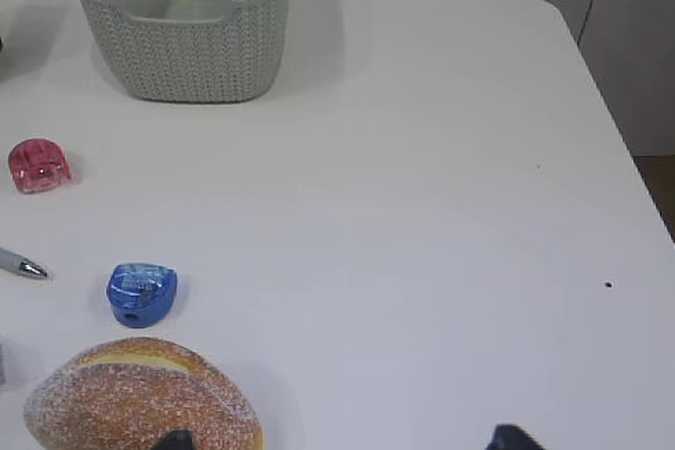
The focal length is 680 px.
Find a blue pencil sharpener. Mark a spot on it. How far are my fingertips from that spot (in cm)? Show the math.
Where the fingertips would meet: at (338, 446), depth ≈ 12.1 cm
Blue pencil sharpener: at (141, 290), depth ≈ 40.0 cm
Forward = object depth − fingertip depth = 40.0 − 12.1 = 27.9 cm
Right of the fingertips ≈ -11.9 cm
Down from the fingertips ≈ -3.4 cm
Distance = √(forward² + right² + down²) = √(27.9² + (-11.9)² + (-3.4)²) = 30.5 cm
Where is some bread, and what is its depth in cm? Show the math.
Position in the image: (129, 392)
Edge pixels: (30, 396), (259, 422)
Size in pixels = √((259 − 30)² + (422 − 396)²) = 230 px
Actual size ≈ 11.0 cm
Distance from the camera = focal length × actual size / size in pixels = 680 × 11.0 / 230 = 32.5 cm
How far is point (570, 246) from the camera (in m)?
0.459
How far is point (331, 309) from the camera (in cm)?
41.8
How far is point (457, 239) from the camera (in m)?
0.460
